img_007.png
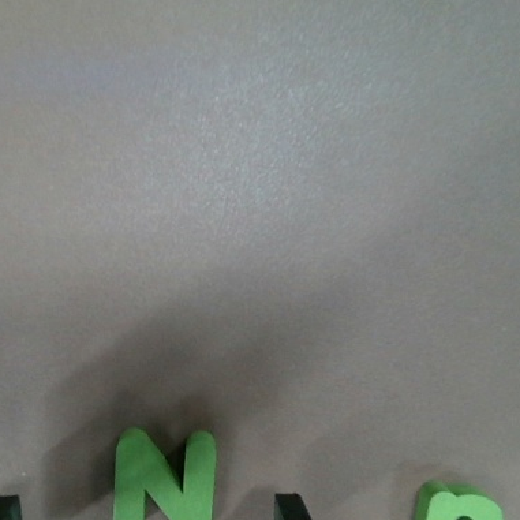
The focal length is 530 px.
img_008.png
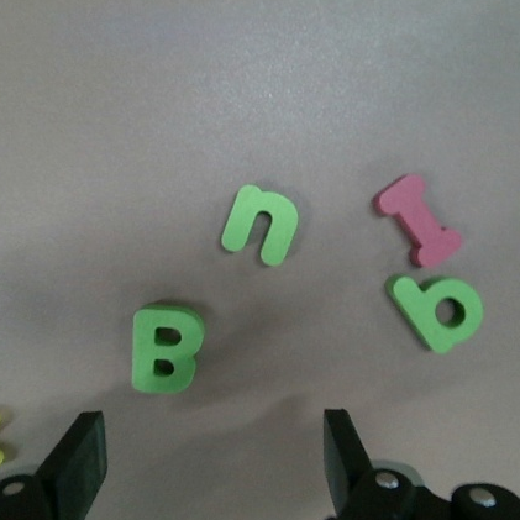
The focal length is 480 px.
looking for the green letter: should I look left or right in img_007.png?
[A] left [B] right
A
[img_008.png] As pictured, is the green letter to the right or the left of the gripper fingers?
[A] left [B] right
A
